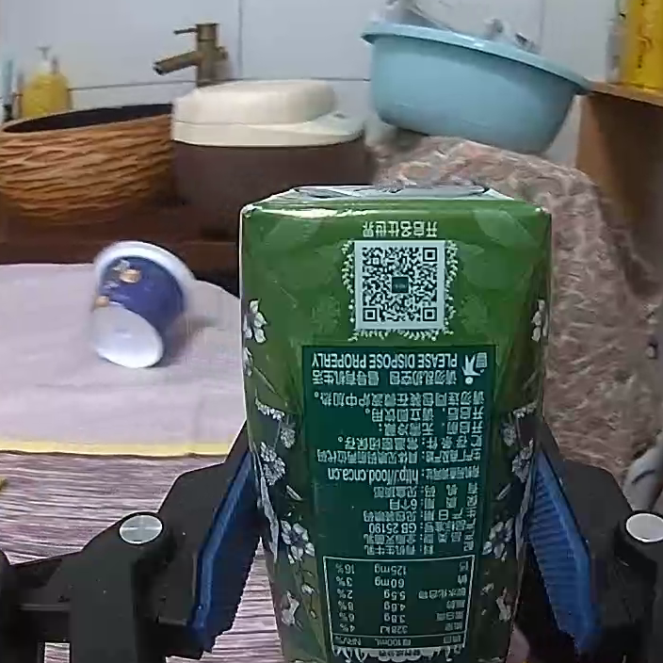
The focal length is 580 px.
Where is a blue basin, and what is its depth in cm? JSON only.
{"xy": [470, 81], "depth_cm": 72.3}
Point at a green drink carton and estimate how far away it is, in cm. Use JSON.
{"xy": [394, 448], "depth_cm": 8.6}
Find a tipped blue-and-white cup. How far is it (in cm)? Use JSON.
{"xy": [136, 314], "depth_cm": 38.6}
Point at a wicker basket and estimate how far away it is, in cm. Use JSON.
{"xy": [82, 163], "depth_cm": 69.0}
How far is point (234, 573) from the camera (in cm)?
8.2
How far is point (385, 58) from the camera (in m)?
0.785
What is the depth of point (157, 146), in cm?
75.0
